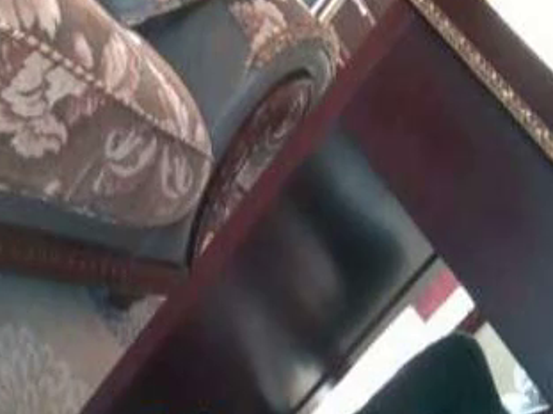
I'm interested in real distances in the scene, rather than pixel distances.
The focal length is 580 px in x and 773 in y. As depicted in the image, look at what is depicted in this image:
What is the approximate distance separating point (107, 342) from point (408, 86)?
93.3 centimetres

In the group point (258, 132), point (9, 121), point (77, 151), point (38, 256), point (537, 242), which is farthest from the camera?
point (258, 132)

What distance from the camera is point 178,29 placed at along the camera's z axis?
1.318 metres

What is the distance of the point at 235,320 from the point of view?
2.740 ft

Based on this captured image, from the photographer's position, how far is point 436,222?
65.2 cm

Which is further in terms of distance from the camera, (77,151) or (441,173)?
(77,151)

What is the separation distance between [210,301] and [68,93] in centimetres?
31.2

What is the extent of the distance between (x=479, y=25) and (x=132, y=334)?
106.9 centimetres

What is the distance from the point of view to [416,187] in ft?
2.179

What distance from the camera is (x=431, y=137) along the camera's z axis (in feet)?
2.191

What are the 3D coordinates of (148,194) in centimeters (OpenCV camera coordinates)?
(-24.4, -1.8, 107.9)

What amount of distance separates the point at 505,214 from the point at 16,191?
0.635 m

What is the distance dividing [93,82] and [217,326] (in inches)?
13.13

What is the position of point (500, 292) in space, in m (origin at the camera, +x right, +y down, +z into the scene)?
(0.219, 0.066, 0.622)

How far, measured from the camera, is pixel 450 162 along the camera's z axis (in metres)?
0.657

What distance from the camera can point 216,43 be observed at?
1311 millimetres

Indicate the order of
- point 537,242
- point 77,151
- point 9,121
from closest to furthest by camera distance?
point 537,242
point 9,121
point 77,151

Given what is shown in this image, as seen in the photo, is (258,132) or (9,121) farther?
(258,132)

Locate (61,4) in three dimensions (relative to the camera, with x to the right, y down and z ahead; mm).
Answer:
(-311, -221, 813)

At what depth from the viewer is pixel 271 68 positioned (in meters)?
1.327

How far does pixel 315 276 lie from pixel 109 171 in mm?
365

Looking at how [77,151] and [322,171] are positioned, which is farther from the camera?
[77,151]

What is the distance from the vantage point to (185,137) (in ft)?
3.705
